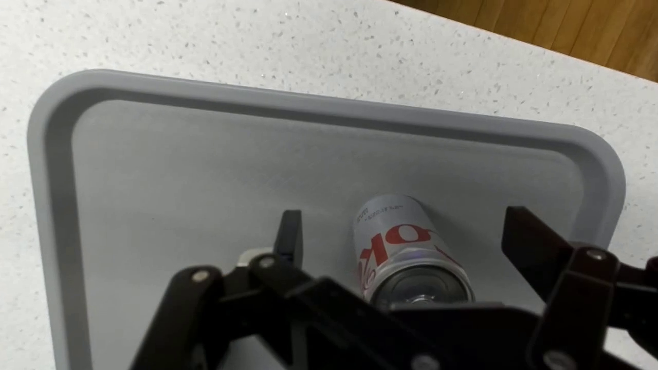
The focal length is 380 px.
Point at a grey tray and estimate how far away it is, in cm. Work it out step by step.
Position in the image: (175, 161)
Opposite edges: (39, 228), (615, 154)
Apparent span = √((615 - 39)² + (228 - 154)²) = 581 px
Real span ≈ 40.8 cm
Depth = focal length × real span / apparent span = 380 × 40.8 / 581 = 26.7 cm
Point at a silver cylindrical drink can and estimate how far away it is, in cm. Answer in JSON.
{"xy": [412, 273], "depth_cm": 18.2}
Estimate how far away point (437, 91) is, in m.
0.260
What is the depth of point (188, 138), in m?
0.266
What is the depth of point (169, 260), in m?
0.295
